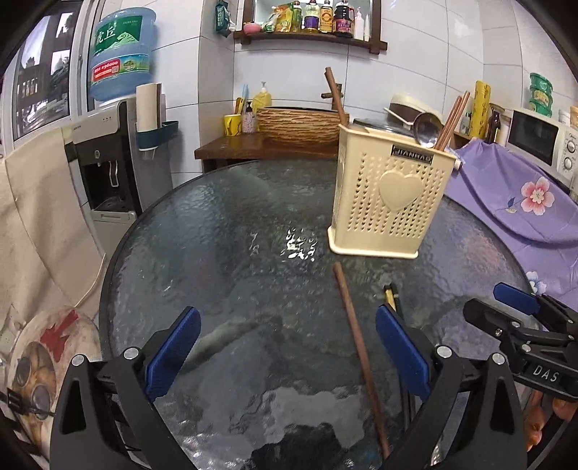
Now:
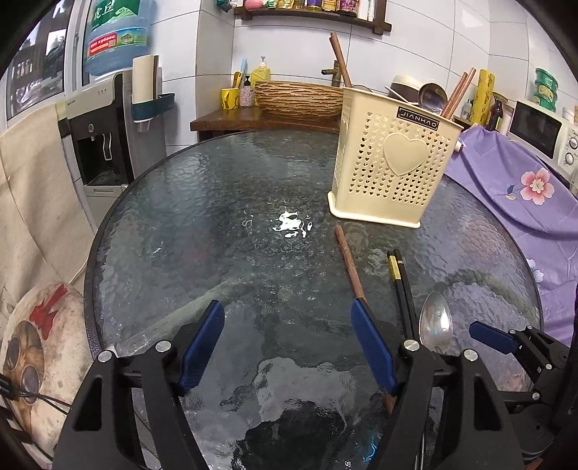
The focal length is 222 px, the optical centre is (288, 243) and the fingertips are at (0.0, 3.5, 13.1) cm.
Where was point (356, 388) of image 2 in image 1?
[351, 414]
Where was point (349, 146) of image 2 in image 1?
[346, 187]
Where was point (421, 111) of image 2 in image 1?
[414, 147]
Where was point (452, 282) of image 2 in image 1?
[447, 310]
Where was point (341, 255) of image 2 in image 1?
[339, 293]
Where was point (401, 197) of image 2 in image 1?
[397, 230]
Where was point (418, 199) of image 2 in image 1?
[414, 231]
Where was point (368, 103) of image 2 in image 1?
[362, 144]
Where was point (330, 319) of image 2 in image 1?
[328, 352]
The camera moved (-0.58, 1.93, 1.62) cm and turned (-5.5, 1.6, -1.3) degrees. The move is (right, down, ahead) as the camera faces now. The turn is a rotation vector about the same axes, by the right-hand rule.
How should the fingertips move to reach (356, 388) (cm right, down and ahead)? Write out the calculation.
Match in image 1: (351, 414)
Lens distortion: too large to triangulate
Estimated depth ≈ 12.7 cm
Right of the camera ≈ 4.8 cm
Down from the camera ≈ 10.3 cm
Offset = (right, down, depth) - fingertips = (4.8, 10.3, 12.7) - (0.0, 3.5, 13.1) = (4.8, 6.8, -0.4) cm
Would closing now pinch that exact spot? no
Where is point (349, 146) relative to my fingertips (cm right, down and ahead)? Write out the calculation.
Match in image 1: (346, 187)
Lens distortion: too large to triangulate
Estimated depth ≈ 21.3 cm
Right of the camera ≈ 6.5 cm
Down from the camera ≈ -10.2 cm
Offset = (right, down, depth) - fingertips = (6.5, -10.2, 21.3) - (0.0, 3.5, 13.1) = (6.5, -13.7, 8.2) cm
Would closing now pinch that exact spot? no
